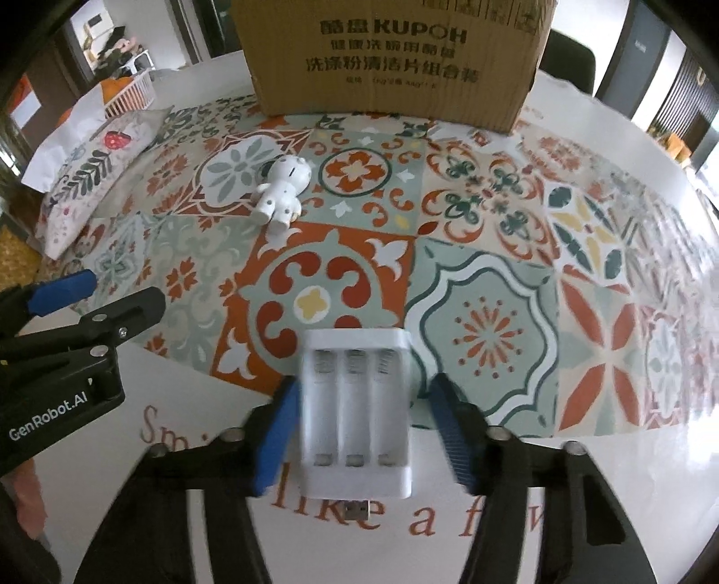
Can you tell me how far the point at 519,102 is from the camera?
0.496 feet

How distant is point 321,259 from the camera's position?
14.8 centimetres

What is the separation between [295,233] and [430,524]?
0.17 meters

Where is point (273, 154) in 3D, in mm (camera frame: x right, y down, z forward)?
(-70, -121, 184)

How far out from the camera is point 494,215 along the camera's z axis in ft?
0.51

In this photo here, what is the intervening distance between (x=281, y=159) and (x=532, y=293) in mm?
166

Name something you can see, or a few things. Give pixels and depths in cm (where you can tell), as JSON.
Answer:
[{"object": "white three-slot battery charger", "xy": [355, 413], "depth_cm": 11.1}, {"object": "white basket", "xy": [130, 95]}]

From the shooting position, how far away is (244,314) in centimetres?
13.8

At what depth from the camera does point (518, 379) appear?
122 millimetres

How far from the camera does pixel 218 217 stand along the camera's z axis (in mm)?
163

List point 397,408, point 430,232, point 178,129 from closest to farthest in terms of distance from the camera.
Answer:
1. point 397,408
2. point 430,232
3. point 178,129

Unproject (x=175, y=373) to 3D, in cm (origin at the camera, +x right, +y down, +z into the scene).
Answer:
(-10.6, 3.6, 12.8)

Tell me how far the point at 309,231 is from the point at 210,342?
3.32 inches

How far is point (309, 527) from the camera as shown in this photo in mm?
101

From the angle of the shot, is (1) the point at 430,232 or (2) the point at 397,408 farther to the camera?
(1) the point at 430,232

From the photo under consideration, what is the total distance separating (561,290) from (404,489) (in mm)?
141

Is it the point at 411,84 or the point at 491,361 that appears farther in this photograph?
the point at 411,84

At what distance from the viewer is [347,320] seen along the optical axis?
5.33 inches
